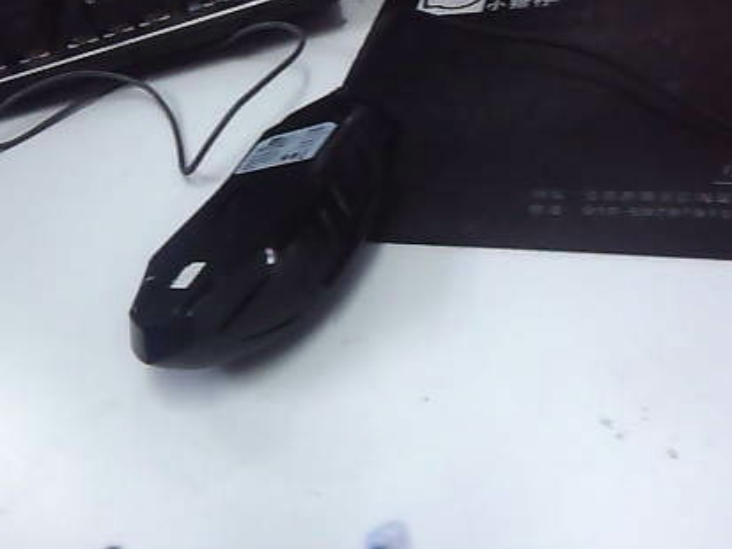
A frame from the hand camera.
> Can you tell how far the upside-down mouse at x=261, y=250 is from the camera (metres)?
Roughly 0.230 m.
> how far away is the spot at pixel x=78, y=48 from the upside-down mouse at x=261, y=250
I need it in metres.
Roughly 0.226 m.
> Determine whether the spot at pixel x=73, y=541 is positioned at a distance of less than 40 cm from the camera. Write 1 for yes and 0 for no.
1
